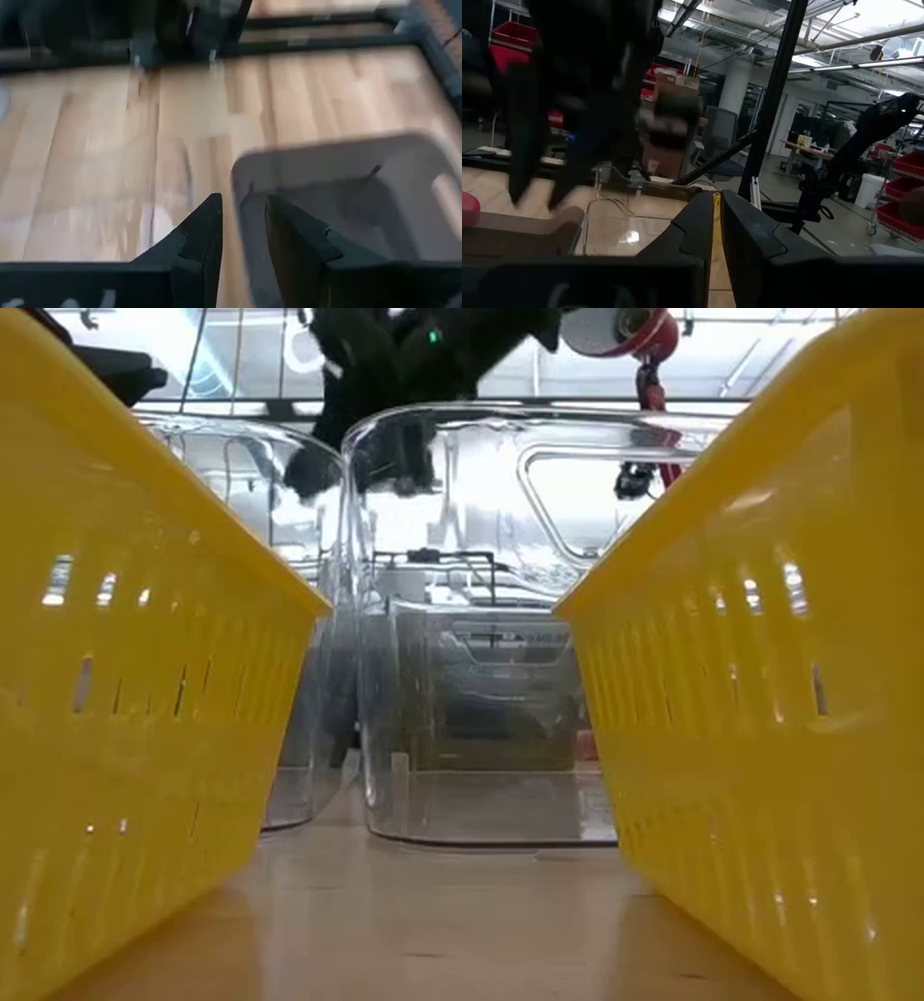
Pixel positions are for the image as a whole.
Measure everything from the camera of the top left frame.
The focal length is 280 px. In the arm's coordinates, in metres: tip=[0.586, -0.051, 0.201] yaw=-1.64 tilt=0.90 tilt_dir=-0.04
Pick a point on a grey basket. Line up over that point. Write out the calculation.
Grey basket: pixel (351, 205)
Going straight down, the gripper lands at: (238, 275)
Offset right in the picture: about 0.125 m
Offset up in the picture: about 0.071 m
Picture right, in the arm's axes = (cos(yaw), sin(yaw)) = (cos(-1.64), sin(-1.64)) = (-0.069, -0.998)
Picture up, in the arm's axes = (-sin(yaw), cos(yaw)) = (0.998, -0.069)
Move = offset right * picture right + offset up * picture up = 0.125 * (-0.069, -0.998) + 0.071 * (0.998, -0.069) = (0.062, -0.130) m
Target = tip + move = (0.586, -0.051) + (0.062, -0.130) = (0.648, -0.181) m
Distance to move = sqrt(0.062^2 + (-0.130)^2) = 0.144 m
Lined up already (within 0.02 m)? 0.144 >= 0.02, so no
